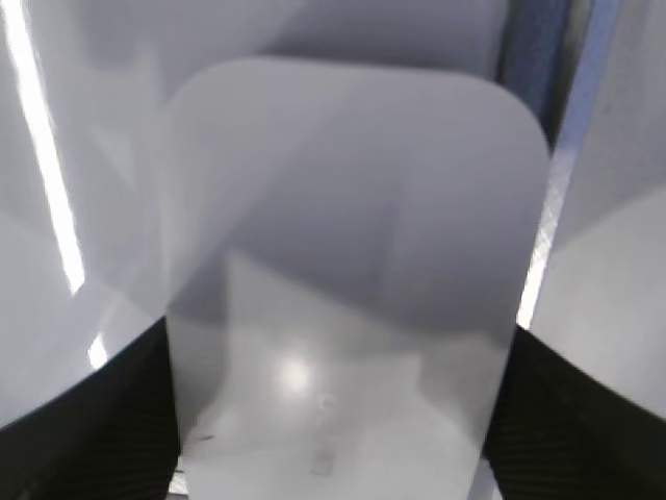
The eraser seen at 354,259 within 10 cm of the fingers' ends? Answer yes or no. Yes
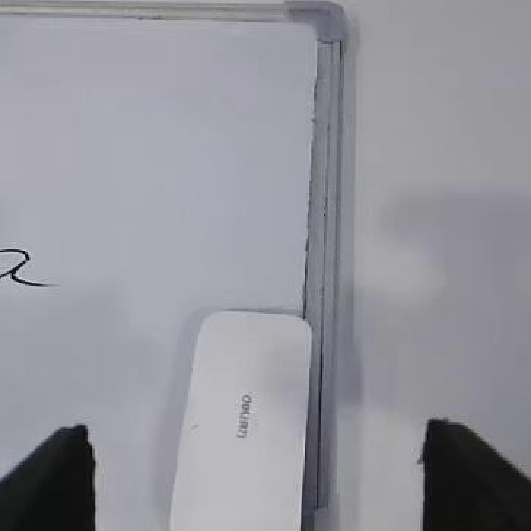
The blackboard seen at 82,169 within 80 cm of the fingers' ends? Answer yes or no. Yes
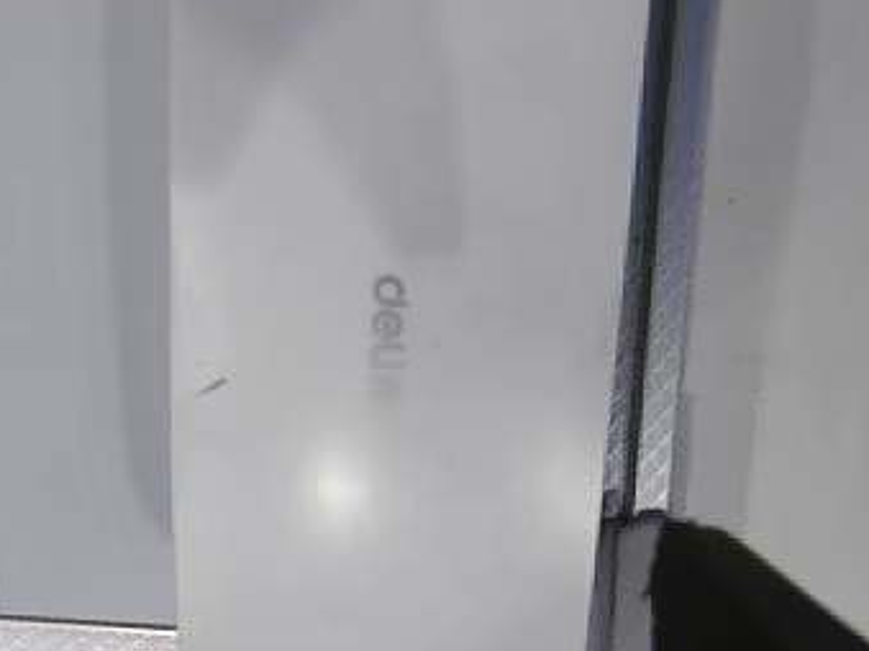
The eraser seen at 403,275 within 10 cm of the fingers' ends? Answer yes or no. Yes
